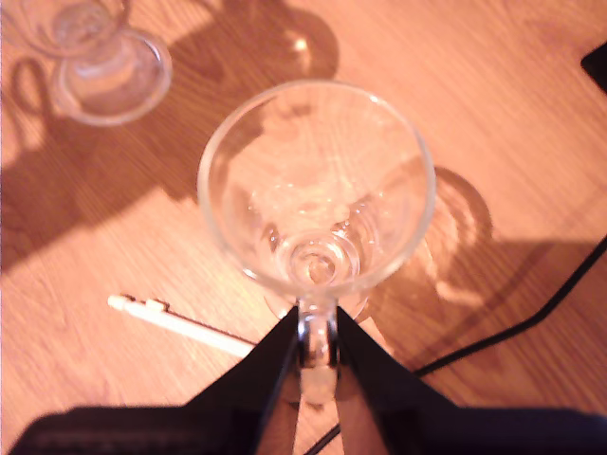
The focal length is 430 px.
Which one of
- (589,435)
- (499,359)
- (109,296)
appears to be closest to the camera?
(589,435)

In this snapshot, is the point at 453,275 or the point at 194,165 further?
the point at 194,165

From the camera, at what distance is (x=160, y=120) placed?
269mm

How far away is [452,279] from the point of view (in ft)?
0.763

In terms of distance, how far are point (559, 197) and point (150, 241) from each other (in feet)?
0.758

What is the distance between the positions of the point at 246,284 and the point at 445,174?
0.129 metres

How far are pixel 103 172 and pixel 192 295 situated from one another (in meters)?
0.096

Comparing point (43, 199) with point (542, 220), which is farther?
point (43, 199)

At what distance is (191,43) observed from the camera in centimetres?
27.6

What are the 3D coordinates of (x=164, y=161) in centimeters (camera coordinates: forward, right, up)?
(26.4, -8.8, 4.0)

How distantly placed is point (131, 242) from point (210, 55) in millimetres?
126

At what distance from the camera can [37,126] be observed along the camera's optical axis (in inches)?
10.97

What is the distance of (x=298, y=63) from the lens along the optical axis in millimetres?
265

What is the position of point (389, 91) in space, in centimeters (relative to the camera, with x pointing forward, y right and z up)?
(25.5, 4.7, 8.1)

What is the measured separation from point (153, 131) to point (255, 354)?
0.209 m

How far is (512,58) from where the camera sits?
0.821 ft

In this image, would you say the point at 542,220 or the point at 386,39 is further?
the point at 386,39

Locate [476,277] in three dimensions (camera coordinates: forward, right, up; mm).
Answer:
(231, 89, -27)

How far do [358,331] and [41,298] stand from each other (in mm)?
227

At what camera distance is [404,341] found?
0.230 m

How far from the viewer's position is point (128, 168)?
0.873 feet

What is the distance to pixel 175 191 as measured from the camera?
26.0 centimetres

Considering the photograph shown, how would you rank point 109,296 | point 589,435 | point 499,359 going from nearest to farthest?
point 589,435, point 499,359, point 109,296
